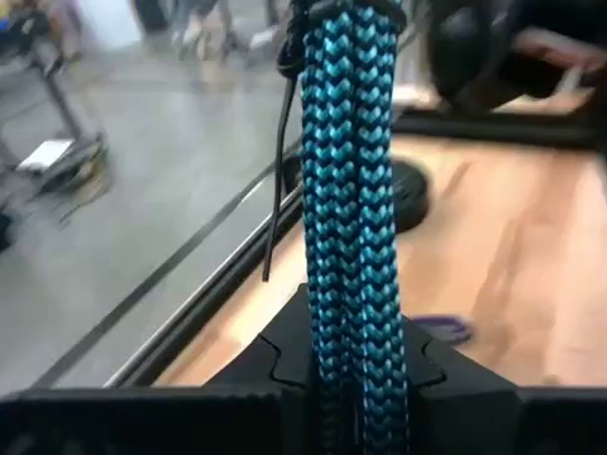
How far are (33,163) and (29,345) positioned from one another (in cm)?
159.7

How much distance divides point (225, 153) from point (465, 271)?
2411mm

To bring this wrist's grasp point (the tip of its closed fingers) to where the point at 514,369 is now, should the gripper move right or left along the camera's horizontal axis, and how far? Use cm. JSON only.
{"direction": "right", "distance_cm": 14.5}

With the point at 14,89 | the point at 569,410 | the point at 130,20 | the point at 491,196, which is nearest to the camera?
the point at 569,410

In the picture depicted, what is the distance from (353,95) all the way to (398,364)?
39 millimetres

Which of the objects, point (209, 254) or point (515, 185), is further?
point (209, 254)

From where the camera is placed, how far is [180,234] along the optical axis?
204.0cm

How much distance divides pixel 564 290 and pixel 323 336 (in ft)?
1.174

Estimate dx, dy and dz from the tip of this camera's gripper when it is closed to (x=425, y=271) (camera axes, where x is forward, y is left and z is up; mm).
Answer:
(279, -107, -21)

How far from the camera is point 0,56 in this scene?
7.593ft

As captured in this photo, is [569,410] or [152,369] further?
[152,369]

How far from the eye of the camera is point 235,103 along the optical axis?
3.325m

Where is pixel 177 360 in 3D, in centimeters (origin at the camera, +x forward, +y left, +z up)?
(35.8, 11.1, -11.8)

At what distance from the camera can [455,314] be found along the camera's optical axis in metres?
0.345

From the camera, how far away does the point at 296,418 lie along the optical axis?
0.115 ft

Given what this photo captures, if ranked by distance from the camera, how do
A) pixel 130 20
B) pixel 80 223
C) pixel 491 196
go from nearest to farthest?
pixel 491 196 < pixel 80 223 < pixel 130 20

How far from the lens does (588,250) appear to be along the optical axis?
14.61 inches

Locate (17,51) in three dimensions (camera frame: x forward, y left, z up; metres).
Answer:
(2.361, 1.685, 1.038)

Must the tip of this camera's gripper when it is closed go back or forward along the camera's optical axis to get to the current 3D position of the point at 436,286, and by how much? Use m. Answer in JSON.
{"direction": "forward", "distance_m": 0.262}

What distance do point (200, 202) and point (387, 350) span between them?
2.266 meters

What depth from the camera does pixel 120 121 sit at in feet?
11.330

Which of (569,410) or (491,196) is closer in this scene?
(569,410)

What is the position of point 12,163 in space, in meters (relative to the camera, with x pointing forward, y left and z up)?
(2.810, 2.043, 0.448)

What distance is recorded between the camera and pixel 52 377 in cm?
146.9

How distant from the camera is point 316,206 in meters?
0.056

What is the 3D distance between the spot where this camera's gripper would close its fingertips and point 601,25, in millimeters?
199

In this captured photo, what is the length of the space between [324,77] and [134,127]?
11.951 ft
